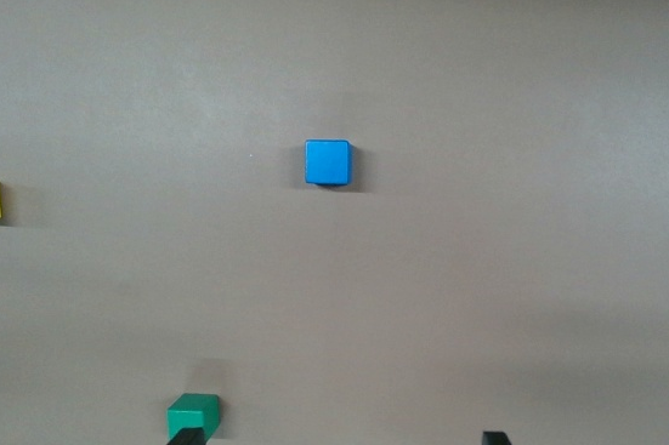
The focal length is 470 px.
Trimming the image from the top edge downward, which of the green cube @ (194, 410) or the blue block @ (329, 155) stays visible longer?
the green cube
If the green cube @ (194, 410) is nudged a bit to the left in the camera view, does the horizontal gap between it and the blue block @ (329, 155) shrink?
no
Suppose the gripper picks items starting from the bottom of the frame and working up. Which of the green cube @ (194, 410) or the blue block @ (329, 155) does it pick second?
the blue block
